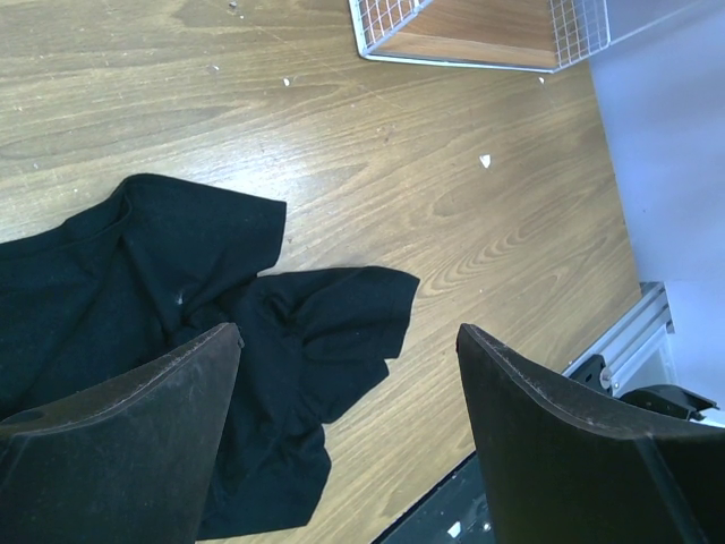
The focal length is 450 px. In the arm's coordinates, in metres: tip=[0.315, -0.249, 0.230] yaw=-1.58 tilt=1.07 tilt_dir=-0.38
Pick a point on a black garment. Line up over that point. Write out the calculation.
Black garment: at (104, 291)
Spot straight below the gripper: (197, 321)
Gap right in the picture ≈ -0.061 m
Gap up in the picture ≈ 0.020 m
Picture right, in the arm's axes = (cos(yaw), sin(yaw)) = (cos(-1.58), sin(-1.58)) = (-0.009, -1.000)
Picture up, in the arm's axes = (-sin(yaw), cos(yaw)) = (1.000, -0.009)
Move = gap right · picture right + gap up · picture up = -0.061 · (-0.009, -1.000) + 0.020 · (1.000, -0.009) = (0.021, 0.061) m
New position = tip + move = (0.315, -0.249) + (0.021, 0.061) = (0.336, -0.188) m
Distance to move = √(0.021² + 0.061²) = 0.065 m
Lined up before moving (within 0.02 m)? 0.065 ≥ 0.02, so no
